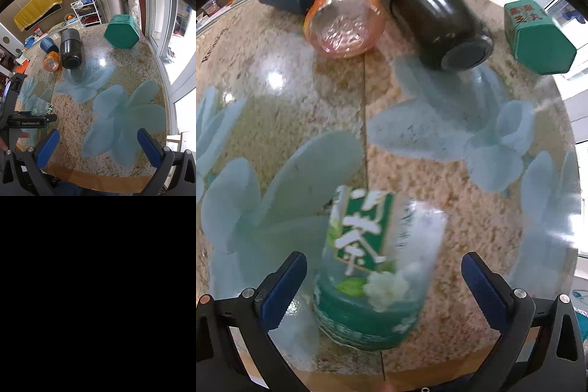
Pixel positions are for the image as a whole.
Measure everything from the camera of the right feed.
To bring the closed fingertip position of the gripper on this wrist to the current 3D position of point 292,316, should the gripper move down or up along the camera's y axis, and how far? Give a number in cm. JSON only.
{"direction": "down", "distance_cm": 6.7}

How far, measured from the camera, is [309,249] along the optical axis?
0.124 meters

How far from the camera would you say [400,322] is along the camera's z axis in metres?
0.071

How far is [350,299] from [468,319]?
0.141 metres

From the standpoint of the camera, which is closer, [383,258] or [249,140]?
[383,258]

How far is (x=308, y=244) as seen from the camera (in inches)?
4.89

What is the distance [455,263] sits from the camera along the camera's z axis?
140 mm

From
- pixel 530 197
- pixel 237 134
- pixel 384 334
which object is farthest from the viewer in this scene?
pixel 530 197

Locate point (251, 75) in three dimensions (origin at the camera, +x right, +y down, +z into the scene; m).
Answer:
(-0.142, -0.126, 0.117)

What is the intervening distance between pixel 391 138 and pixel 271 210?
0.355 ft

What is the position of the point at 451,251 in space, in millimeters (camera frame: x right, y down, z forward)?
(48, 45, 139)

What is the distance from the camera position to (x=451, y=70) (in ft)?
0.444

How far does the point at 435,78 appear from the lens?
0.143m

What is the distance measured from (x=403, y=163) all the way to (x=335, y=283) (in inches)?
3.73

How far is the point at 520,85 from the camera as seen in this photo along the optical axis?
0.161 m

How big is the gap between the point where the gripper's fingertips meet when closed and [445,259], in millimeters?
49

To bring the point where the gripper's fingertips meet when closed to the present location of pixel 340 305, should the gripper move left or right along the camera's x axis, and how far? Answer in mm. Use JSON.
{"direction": "left", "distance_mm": 19}

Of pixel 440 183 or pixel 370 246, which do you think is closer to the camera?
pixel 370 246

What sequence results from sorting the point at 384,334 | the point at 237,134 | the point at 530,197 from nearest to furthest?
the point at 384,334
the point at 237,134
the point at 530,197

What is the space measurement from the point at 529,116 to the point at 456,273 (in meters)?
0.195

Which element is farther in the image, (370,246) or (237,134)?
(237,134)

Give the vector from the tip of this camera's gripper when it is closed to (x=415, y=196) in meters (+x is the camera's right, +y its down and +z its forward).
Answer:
(0.021, -0.037, 0.007)

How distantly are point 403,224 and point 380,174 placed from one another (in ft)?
0.218

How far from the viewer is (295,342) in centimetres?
11.7

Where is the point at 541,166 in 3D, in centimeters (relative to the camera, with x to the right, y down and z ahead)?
(17.1, -3.5, 15.9)

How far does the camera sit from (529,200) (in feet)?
0.505

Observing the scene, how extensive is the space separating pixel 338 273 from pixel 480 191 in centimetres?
12.7
